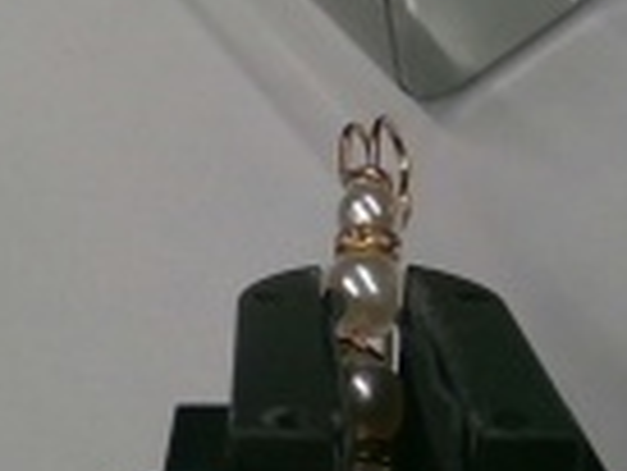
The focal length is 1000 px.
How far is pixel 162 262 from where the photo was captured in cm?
21.2

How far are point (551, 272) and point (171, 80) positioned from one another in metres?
0.10

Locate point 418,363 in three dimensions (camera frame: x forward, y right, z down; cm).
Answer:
(8.8, 0.9, 1.1)

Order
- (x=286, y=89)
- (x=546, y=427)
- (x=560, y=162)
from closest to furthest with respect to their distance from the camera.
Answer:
(x=546, y=427) < (x=560, y=162) < (x=286, y=89)

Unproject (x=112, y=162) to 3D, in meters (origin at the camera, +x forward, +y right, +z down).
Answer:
(0.227, -0.046, -0.017)

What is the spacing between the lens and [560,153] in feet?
0.68

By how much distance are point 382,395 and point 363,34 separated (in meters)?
0.14

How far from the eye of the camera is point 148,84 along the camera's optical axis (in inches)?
9.26

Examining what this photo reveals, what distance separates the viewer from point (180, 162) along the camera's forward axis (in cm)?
22.3

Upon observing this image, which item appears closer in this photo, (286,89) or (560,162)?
(560,162)

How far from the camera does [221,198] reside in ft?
0.71

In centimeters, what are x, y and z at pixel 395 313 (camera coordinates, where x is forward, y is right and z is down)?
(9.3, 0.7, 0.7)

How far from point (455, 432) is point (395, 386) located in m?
0.01

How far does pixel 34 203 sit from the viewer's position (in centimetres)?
22.5

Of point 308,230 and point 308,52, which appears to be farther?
point 308,52

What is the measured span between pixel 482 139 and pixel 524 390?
0.14 m

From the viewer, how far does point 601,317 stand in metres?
0.19

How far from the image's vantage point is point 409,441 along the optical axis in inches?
3.43

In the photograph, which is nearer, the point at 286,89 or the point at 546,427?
the point at 546,427

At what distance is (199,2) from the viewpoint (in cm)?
24.4

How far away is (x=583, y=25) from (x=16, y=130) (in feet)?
0.43

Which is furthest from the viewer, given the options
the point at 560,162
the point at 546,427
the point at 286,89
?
the point at 286,89
